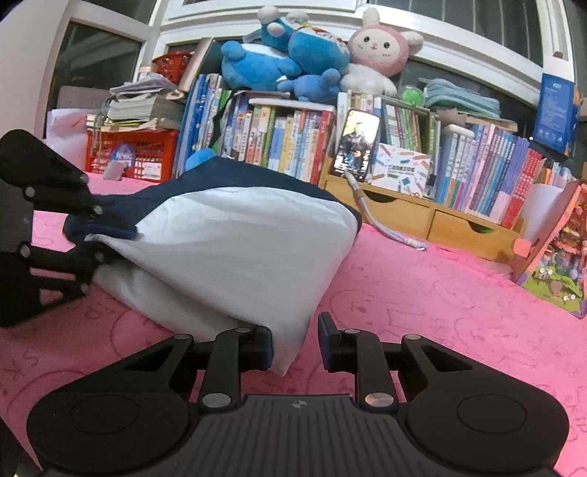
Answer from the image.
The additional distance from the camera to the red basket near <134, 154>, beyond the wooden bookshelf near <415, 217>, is 91 mm.
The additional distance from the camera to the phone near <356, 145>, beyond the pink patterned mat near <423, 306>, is 310 mm.
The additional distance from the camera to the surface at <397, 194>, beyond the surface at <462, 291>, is 217 mm.
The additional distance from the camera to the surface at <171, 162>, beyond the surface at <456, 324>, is 381 mm.
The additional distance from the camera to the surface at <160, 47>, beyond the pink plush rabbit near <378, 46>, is 222 mm.
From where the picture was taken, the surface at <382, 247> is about 447 mm away.
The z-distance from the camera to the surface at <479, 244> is 504 mm.
